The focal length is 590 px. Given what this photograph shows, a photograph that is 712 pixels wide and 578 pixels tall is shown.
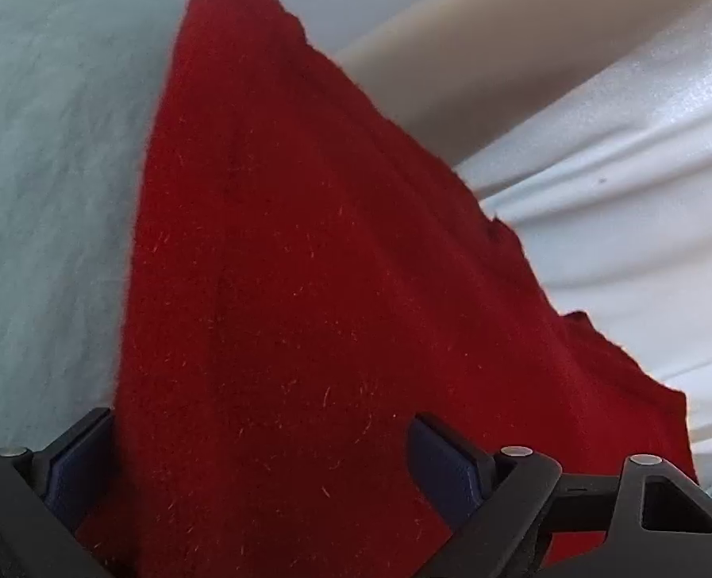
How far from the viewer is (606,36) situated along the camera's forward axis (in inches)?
11.75

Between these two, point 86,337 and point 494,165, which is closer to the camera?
point 86,337

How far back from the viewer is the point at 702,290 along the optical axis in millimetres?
484

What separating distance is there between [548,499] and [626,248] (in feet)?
1.36

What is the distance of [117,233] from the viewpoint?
0.18 metres

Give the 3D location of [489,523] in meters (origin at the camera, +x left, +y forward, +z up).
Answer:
(-0.020, 0.079, -0.033)

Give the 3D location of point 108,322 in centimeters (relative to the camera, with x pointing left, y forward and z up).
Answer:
(7.3, 16.7, -1.0)

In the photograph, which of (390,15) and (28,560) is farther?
(390,15)

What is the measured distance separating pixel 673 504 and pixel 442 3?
274 millimetres

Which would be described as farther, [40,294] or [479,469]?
[40,294]

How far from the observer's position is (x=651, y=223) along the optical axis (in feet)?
1.39

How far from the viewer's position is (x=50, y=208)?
16.6cm

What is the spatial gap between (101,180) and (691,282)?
48.8 centimetres

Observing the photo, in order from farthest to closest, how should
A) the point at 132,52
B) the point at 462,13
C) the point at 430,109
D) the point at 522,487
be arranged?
1. the point at 430,109
2. the point at 462,13
3. the point at 132,52
4. the point at 522,487

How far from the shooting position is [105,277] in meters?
0.17

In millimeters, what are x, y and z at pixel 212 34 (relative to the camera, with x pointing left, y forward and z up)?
(45, 180, 84)

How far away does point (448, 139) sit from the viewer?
373 millimetres

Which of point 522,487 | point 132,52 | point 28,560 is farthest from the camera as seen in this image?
point 132,52

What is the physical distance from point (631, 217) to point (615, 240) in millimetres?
28

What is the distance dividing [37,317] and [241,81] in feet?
0.32

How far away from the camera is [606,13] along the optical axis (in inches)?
11.08

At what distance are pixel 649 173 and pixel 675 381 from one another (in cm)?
34.5

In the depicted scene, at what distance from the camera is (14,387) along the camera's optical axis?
138mm
